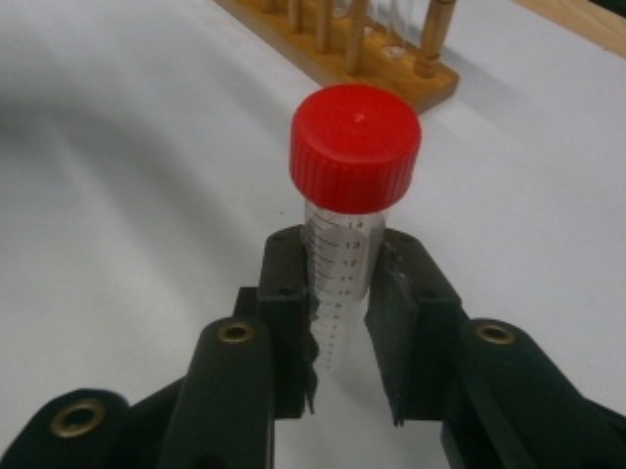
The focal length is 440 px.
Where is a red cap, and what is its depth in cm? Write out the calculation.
Pixel: (354, 126)
Endpoints: (355, 85), (355, 213)
Apparent size = 213 - 85 = 128 px
Physical size: about 1.8 cm
Depth = focal length * physical size / apparent size = 440 * 1.8 / 128 = 6.2 cm
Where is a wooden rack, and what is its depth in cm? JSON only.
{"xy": [324, 43], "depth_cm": 28.7}
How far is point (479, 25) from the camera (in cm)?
34.2
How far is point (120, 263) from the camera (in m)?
0.218
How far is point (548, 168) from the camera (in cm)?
25.9
